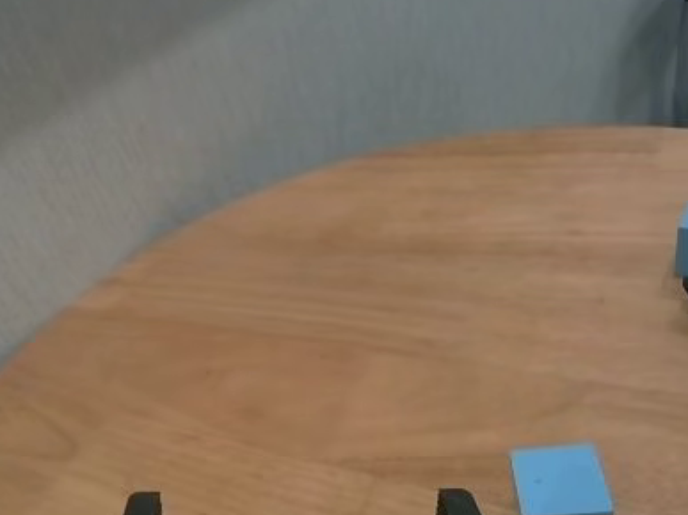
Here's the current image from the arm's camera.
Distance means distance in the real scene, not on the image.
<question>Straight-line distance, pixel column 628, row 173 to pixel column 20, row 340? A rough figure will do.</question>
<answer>410mm</answer>
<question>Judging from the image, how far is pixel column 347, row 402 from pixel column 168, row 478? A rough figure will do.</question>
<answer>98mm</answer>
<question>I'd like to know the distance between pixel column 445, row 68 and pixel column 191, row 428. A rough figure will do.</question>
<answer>549mm</answer>
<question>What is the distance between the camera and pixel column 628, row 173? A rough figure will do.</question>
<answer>453mm</answer>
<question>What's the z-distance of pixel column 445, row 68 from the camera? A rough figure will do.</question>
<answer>784mm</answer>
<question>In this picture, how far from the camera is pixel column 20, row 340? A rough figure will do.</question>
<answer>459mm</answer>
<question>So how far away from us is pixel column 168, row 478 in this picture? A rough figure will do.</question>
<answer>332mm</answer>
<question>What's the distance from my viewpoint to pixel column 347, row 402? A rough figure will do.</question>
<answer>349mm</answer>
